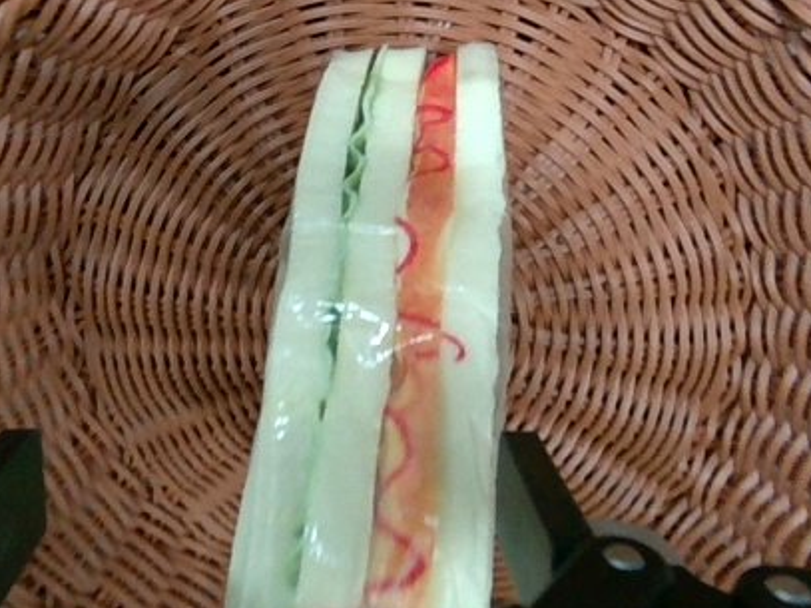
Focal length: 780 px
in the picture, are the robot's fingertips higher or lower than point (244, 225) lower
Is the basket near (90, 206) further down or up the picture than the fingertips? up
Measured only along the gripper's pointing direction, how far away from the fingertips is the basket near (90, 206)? 9.9 cm
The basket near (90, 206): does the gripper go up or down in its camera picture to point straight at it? up
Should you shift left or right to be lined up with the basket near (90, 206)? left
